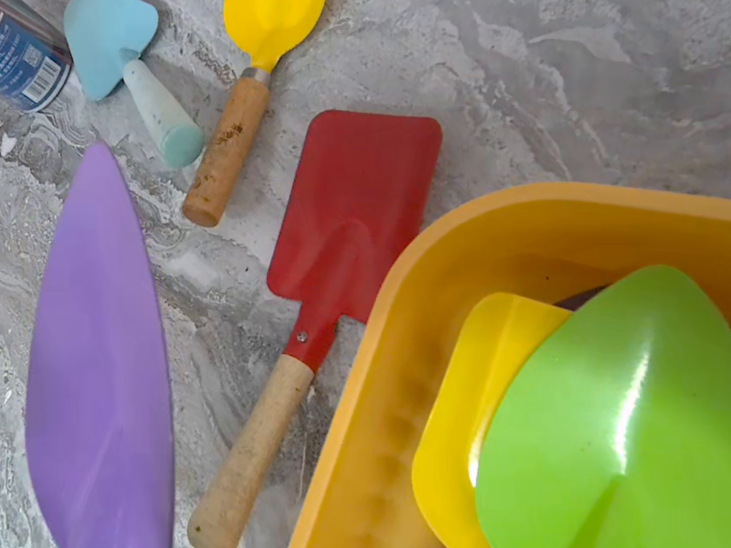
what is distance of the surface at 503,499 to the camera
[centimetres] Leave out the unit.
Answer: 21.8
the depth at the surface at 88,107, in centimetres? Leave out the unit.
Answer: 39.2
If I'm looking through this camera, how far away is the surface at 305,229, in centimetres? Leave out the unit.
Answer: 30.0
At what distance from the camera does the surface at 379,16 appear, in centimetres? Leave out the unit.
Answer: 33.2
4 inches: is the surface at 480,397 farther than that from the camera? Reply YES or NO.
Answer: YES
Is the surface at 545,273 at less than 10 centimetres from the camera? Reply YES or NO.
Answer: NO
